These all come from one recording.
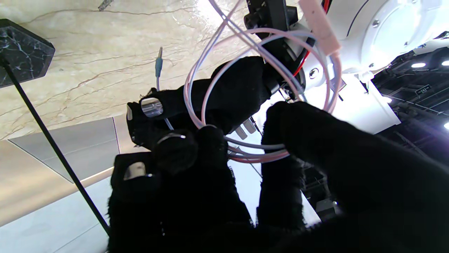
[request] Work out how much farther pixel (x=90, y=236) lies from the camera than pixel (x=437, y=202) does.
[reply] 14.4 inches.
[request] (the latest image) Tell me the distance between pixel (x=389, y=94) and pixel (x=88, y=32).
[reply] 214.8 inches.
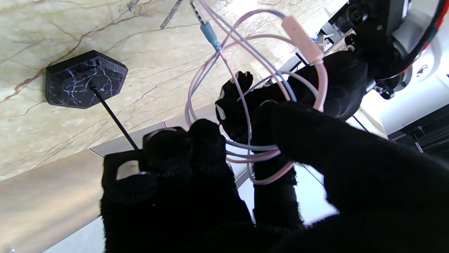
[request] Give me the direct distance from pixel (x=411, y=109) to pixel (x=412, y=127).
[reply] 18.3 inches.
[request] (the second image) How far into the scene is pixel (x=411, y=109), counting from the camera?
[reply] 147.5 inches.
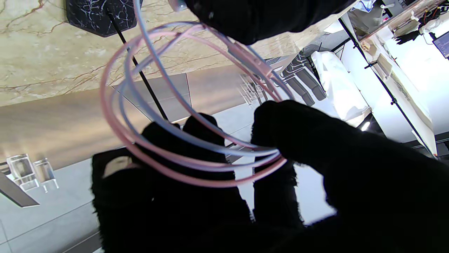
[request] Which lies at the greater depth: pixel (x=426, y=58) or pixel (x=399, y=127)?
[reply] Pixel (x=399, y=127).
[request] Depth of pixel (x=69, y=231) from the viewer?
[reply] 13.9 inches.
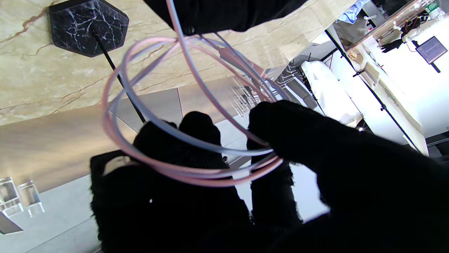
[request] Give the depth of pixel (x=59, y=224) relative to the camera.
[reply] 14.1 inches.
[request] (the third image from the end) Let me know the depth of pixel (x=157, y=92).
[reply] 15.5 inches.
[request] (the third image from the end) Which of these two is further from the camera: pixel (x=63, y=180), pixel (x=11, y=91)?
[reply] Pixel (x=63, y=180).
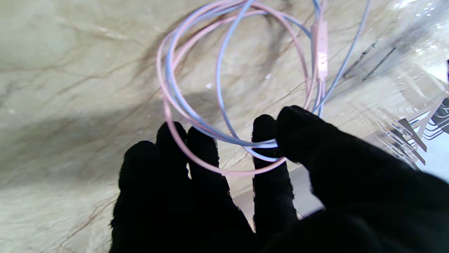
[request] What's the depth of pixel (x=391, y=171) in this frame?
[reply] 2.1 inches.
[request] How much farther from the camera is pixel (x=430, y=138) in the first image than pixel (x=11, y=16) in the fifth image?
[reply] 117.2 inches.
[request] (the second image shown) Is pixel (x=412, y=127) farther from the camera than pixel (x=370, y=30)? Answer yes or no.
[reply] Yes.
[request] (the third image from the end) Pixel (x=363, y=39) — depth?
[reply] 68.8 inches.
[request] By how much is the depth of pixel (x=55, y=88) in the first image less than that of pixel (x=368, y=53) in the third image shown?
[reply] 59.9 inches.
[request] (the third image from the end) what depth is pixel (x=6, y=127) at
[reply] 13.9 inches.
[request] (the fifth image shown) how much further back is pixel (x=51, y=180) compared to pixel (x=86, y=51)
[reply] 2.0 inches.
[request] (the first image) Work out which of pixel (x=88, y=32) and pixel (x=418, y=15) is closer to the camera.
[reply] Pixel (x=418, y=15).
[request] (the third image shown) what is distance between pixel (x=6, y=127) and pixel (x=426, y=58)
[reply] 165.2 inches.
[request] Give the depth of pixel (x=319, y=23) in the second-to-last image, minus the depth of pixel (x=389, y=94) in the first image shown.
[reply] -134.1 inches.
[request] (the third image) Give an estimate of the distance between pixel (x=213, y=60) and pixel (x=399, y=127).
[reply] 204.5 inches.
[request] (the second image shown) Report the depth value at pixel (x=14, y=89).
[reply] 7.8 inches.
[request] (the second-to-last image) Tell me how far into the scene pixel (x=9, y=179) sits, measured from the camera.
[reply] 13.5 inches.
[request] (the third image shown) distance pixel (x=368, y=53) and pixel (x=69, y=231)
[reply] 94.7 inches.
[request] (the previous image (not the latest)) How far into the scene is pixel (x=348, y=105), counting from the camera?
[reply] 177.7 inches.
